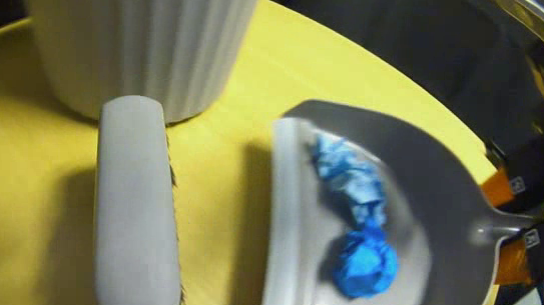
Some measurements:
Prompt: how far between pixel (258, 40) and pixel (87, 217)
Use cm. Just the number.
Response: 34.0

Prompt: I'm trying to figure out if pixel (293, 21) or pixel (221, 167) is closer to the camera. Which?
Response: pixel (221, 167)

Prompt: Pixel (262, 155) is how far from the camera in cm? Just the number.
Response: 27.8

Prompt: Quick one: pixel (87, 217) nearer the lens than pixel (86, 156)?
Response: Yes.

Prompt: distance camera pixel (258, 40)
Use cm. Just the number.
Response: 41.7

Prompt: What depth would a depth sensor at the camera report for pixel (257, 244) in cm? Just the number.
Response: 22.3

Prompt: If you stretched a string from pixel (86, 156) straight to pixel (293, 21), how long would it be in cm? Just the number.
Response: 43.5

